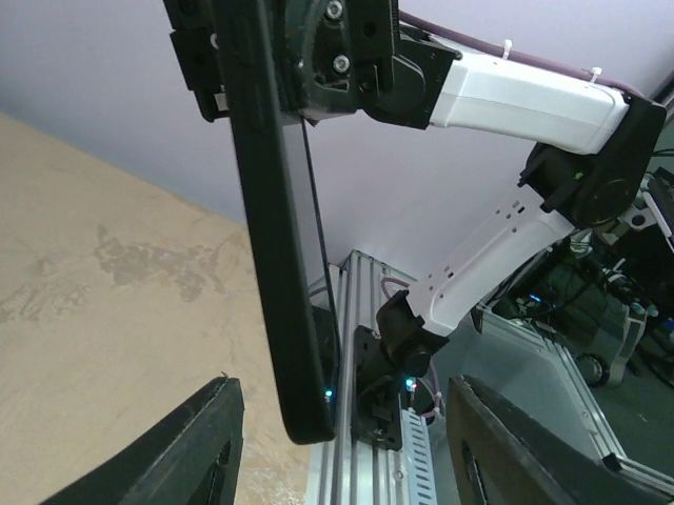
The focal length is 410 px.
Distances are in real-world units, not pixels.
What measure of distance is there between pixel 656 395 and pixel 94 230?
3.75m

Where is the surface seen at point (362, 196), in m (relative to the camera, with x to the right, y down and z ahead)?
(0.046, -0.110, 0.784)

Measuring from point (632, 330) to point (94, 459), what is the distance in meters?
1.91

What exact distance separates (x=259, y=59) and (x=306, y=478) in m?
0.45

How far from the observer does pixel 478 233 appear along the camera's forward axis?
47.0cm

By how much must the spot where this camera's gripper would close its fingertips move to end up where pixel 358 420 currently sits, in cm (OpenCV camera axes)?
(2.4, 17.7, 42.3)

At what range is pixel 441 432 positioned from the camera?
1.922 feet

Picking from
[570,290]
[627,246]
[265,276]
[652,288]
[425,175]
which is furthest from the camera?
[570,290]

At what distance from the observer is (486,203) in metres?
0.78

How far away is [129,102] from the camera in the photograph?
0.70 meters

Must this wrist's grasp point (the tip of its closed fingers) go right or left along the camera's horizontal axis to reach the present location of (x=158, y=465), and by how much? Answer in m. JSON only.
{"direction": "left", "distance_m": 0.027}

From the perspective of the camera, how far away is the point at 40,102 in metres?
0.70

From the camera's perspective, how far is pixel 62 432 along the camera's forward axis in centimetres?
36.0

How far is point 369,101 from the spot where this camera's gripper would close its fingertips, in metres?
0.15

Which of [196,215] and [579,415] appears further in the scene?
[579,415]

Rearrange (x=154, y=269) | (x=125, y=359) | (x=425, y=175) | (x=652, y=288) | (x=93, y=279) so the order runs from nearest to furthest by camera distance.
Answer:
(x=125, y=359) → (x=93, y=279) → (x=154, y=269) → (x=425, y=175) → (x=652, y=288)

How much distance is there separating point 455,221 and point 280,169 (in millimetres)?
758

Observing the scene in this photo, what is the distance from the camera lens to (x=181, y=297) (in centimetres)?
54.4

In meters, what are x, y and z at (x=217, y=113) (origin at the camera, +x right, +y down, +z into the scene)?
(-0.063, -0.073, 0.212)

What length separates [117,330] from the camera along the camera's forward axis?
18.15 inches

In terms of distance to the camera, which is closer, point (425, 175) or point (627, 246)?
point (425, 175)

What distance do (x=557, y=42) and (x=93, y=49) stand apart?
2.396 feet

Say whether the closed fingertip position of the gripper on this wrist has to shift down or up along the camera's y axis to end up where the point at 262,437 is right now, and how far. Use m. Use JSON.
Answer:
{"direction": "down", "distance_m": 0.168}

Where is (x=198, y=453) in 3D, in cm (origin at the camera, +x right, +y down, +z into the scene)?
(-2.5, 3.6, 7.3)

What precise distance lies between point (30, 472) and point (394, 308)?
0.39 meters

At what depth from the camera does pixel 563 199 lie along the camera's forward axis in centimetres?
39.6

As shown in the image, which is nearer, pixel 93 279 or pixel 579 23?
pixel 93 279
